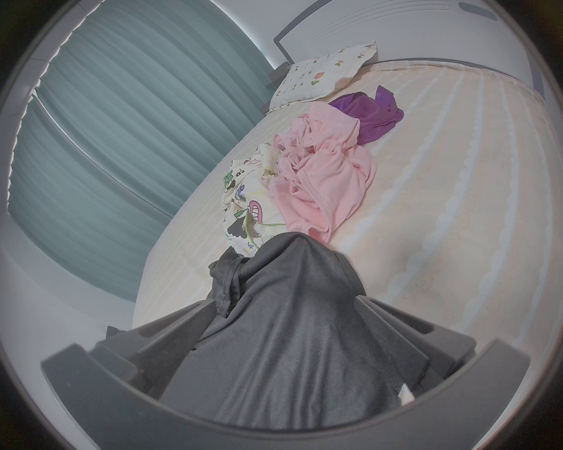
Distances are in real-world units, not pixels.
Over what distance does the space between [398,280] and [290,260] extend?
0.12 m

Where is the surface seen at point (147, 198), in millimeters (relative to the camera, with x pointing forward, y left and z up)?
(1132, 1262, 250)

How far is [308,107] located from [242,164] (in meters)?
0.46

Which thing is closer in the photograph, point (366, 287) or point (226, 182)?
point (366, 287)

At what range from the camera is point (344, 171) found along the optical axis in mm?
194

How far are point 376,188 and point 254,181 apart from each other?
0.608 feet

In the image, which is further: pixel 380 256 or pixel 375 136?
pixel 375 136

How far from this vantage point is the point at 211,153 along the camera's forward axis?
1.24 meters

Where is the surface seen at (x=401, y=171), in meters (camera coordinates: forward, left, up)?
(0.180, -0.175, 0.078)

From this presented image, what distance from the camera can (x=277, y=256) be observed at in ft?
0.65

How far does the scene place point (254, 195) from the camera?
0.740 ft

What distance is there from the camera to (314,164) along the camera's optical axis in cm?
21.1

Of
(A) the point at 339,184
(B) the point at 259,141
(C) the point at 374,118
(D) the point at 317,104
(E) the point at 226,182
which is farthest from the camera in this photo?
(B) the point at 259,141

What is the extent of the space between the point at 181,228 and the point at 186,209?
0.734ft

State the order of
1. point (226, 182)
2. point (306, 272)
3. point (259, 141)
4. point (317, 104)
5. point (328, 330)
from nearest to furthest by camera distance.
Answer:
point (328, 330) < point (306, 272) < point (317, 104) < point (226, 182) < point (259, 141)

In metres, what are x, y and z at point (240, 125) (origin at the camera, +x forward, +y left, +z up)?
(1.223, 0.373, 0.918)

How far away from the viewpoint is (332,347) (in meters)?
0.12

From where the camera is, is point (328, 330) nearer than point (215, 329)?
Yes

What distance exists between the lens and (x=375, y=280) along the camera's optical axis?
0.14 metres

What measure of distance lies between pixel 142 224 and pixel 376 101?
1.91 meters

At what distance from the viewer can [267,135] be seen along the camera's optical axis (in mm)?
639

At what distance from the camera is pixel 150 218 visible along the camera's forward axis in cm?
123.1

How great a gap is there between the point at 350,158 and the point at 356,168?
0.02 m
